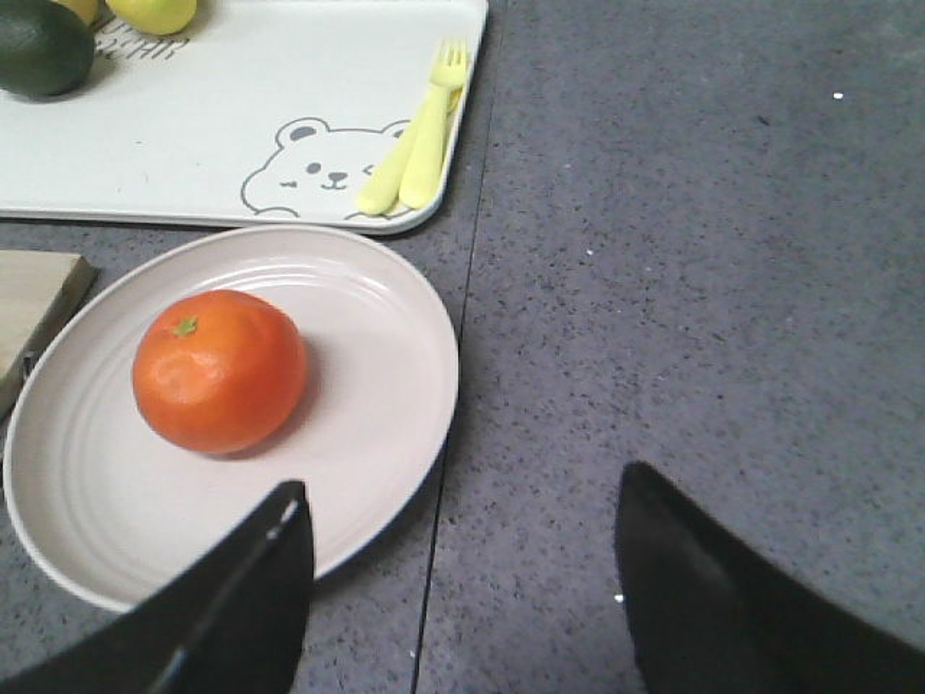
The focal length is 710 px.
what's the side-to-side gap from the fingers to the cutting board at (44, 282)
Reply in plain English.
For the fingers to line up with the cutting board at (44, 282), the hand should shift 0.22m to the left.
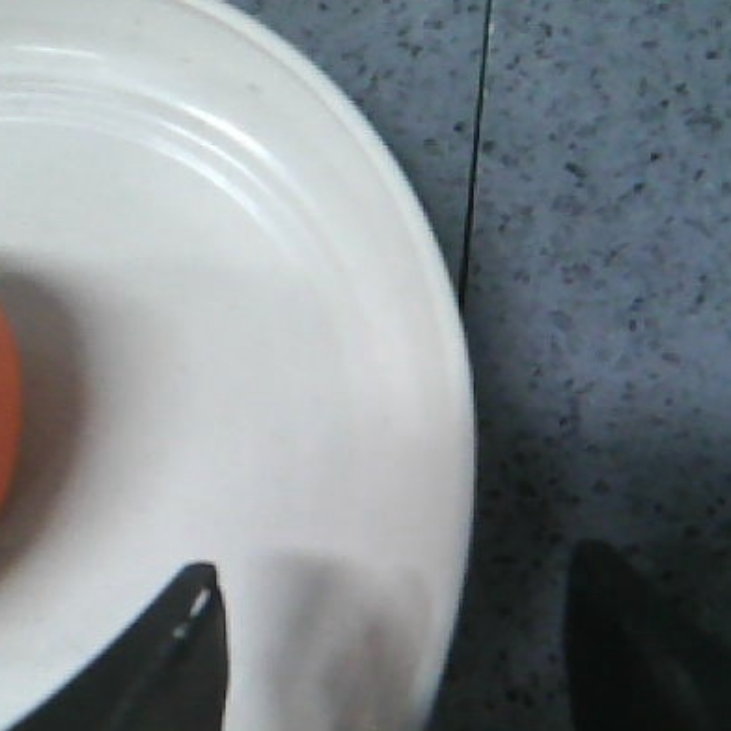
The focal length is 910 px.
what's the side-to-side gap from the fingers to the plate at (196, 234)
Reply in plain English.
For the fingers to line up with the plate at (196, 234), the hand should shift 0.04m to the left.
